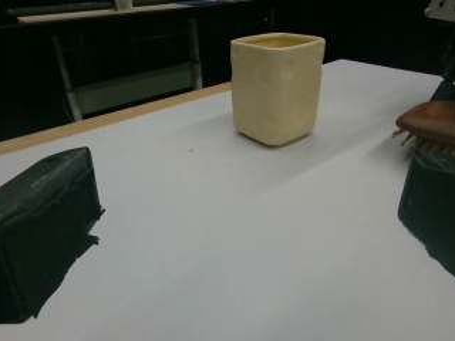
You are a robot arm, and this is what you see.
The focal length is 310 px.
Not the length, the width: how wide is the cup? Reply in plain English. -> Maybe 96 mm.
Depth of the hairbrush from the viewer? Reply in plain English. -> Around 295 mm.
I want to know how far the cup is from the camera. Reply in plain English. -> Looks like 308 mm.
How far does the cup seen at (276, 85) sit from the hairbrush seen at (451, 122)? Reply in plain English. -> approx 172 mm
